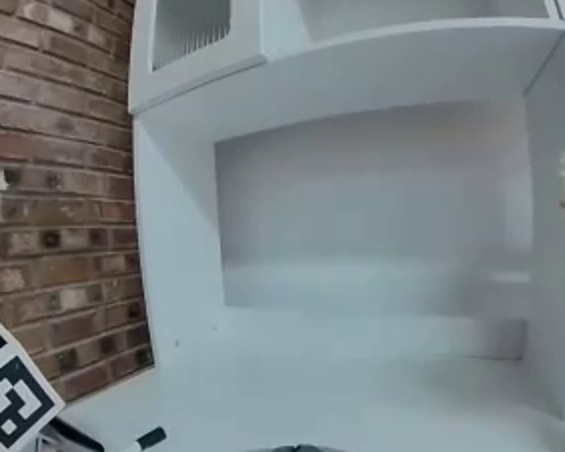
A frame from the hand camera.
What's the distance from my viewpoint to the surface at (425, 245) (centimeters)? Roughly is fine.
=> roughly 64 centimeters
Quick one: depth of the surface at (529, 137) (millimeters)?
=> roughly 458 millimeters
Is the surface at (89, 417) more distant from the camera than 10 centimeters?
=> yes
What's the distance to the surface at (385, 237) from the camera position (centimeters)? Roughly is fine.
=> roughly 68 centimeters
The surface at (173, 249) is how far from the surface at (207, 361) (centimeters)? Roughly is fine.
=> roughly 25 centimeters
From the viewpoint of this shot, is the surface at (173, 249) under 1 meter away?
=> yes
